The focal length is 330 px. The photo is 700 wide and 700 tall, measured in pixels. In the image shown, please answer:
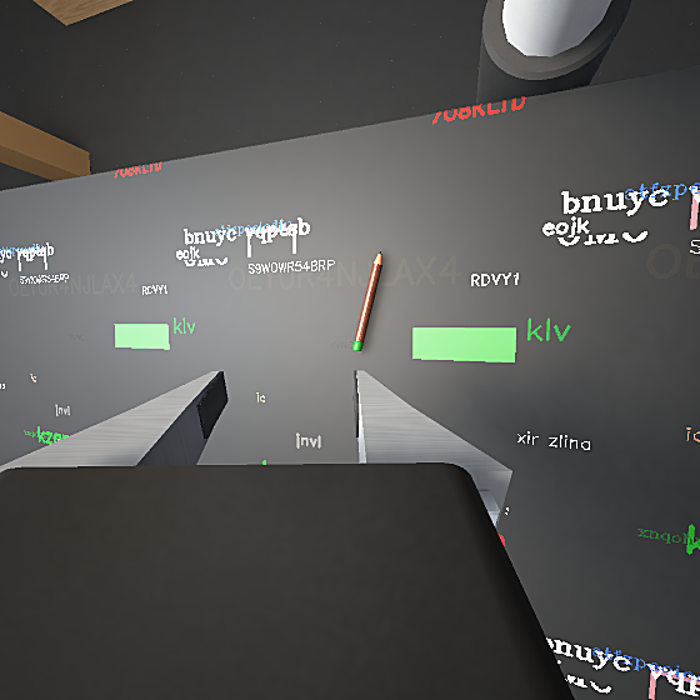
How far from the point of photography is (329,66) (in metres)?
1.014

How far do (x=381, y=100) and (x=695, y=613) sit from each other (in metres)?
1.184

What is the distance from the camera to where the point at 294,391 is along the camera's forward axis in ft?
1.080

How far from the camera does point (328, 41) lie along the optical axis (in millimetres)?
1009

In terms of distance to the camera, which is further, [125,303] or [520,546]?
[125,303]

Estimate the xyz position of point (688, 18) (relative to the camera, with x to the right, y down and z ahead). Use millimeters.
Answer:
(764, -750, 756)

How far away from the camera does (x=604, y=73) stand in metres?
0.810

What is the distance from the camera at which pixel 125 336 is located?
392mm

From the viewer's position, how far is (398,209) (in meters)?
0.285

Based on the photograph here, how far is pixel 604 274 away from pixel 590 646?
0.957 ft

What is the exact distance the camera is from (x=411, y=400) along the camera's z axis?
0.965 feet

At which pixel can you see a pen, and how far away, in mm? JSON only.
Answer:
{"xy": [368, 304], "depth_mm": 291}

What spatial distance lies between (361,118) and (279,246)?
902mm

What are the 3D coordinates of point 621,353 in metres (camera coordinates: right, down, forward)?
(0.199, 0.002, 0.244)

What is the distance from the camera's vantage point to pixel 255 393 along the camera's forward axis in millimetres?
343

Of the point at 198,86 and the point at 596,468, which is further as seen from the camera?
the point at 198,86

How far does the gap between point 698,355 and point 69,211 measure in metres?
0.628
